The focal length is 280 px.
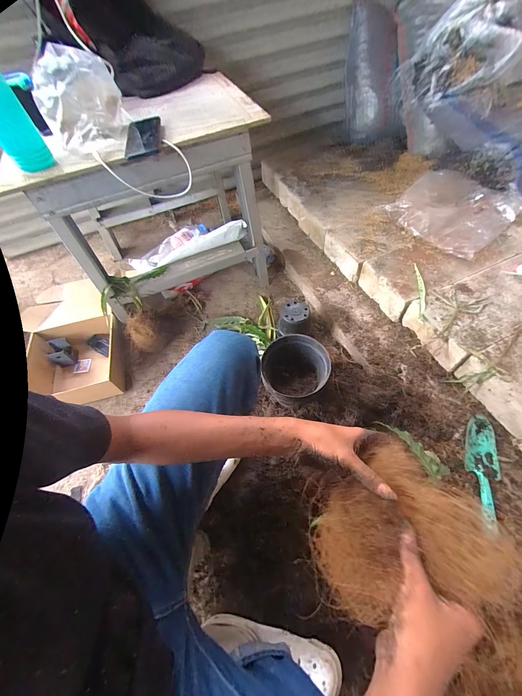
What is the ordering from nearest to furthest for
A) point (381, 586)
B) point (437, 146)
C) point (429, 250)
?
point (381, 586) < point (429, 250) < point (437, 146)

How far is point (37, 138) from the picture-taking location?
54.2cm

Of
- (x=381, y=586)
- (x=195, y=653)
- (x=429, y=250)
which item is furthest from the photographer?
(x=429, y=250)

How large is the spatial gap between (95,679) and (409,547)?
0.38 m

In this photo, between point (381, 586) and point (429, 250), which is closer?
point (381, 586)

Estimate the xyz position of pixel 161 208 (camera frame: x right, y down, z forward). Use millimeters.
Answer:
(-395, -549, 1114)

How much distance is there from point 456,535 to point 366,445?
12.3 centimetres

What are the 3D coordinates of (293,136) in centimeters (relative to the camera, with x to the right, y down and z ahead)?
(15.5, -100.5, 133.9)

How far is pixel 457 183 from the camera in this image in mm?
1066

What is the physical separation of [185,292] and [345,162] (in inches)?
37.04

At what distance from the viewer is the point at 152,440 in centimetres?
38.8

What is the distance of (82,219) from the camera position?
43.06 inches

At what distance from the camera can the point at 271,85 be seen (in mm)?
1167

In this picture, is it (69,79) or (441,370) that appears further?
(441,370)

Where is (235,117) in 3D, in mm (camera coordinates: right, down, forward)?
(-57, -521, 638)

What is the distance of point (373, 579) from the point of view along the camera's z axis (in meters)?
0.32

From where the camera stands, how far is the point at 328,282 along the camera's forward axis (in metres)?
1.03

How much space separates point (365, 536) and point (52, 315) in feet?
3.75

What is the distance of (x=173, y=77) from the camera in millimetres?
760

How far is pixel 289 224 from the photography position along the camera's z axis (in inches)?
49.35

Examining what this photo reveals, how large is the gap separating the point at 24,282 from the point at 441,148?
5.734 feet

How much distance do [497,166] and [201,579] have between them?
159.8cm

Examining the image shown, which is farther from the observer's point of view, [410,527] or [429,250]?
[429,250]
